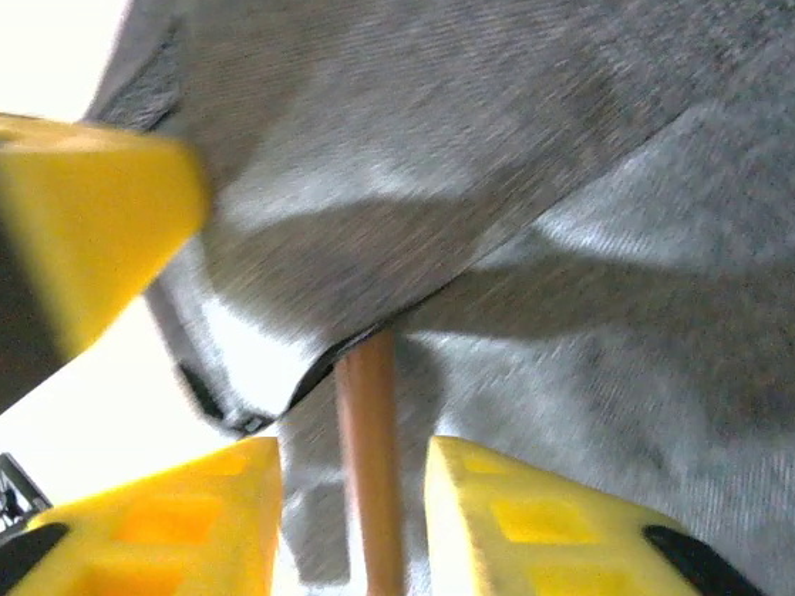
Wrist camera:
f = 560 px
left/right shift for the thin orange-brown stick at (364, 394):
right: 0.2 cm
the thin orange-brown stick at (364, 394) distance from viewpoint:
11.0 cm
